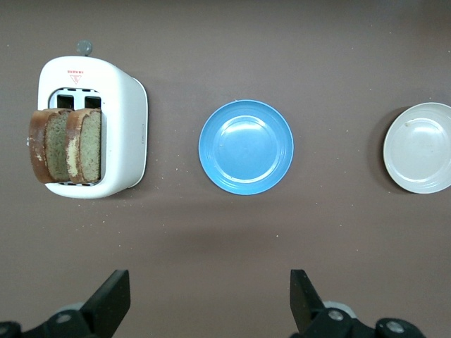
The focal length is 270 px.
the blue plate at <246, 147> left/right of gripper = right
side shift to align with the slice at <83, 124> (millimetres; use signs: + is right) = -182
the slice at <83, 124> depth from viewpoint (millimetres) = 361
forward reach from the gripper tips to the blue plate at <246, 147> (millimetres) = 432
